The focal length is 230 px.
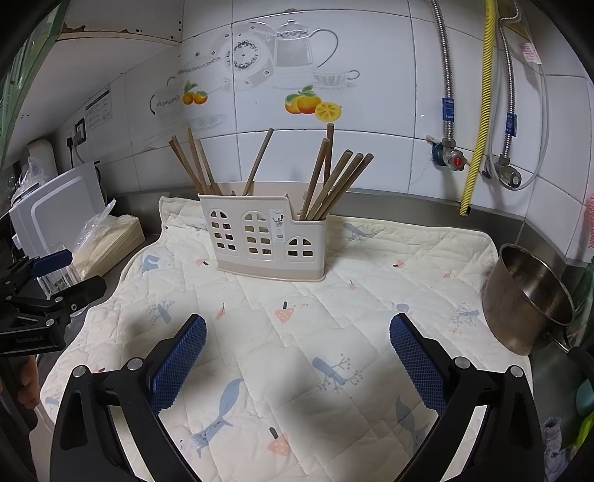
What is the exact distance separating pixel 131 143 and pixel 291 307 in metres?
0.577

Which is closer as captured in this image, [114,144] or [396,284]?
[396,284]

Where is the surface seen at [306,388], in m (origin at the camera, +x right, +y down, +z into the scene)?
(0.011, 0.145, 0.213)

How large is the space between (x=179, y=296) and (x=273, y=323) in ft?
0.552

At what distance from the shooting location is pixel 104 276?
388 millimetres

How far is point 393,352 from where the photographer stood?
0.792ft

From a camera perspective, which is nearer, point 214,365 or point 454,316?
point 214,365

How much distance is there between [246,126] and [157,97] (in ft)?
0.828

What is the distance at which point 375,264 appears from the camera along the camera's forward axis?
39.0 cm

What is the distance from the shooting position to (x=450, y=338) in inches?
9.55

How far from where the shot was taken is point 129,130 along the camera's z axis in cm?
41.5

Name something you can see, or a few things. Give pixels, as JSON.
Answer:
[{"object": "steel bowl", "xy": [527, 297]}]

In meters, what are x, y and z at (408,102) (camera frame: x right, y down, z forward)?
(0.192, -0.257, 0.294)

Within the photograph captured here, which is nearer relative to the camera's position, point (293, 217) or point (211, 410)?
point (211, 410)

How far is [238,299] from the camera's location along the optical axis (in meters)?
0.332

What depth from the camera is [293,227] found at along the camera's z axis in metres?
0.312

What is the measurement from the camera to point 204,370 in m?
0.229

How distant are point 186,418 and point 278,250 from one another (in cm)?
26.0
